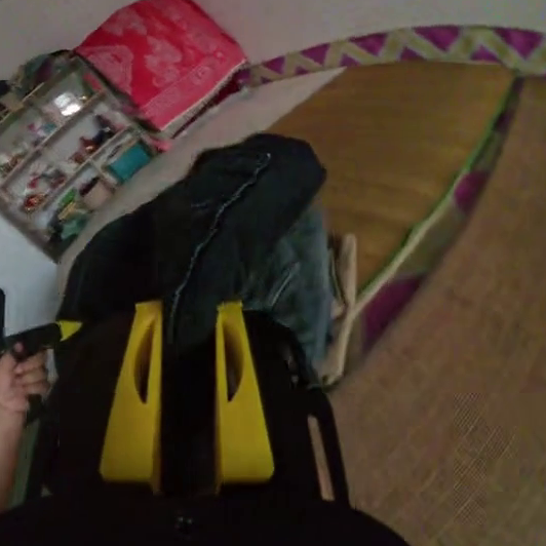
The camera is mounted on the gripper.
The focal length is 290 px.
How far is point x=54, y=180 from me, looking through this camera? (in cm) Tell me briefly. Point x=54, y=180 has a depth from the camera of 182.7 centimeters.
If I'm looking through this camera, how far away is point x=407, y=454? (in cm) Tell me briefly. From the viewpoint of this photo, point x=407, y=454 is 33.7 centimeters away.
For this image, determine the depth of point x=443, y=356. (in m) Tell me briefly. In camera coordinates, point x=443, y=356 has a depth of 0.403 meters.
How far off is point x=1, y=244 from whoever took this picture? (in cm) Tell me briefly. In camera coordinates, point x=1, y=244 has a depth of 134.2 centimeters.
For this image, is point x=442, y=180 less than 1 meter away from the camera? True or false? True
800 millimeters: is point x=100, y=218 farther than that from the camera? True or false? True
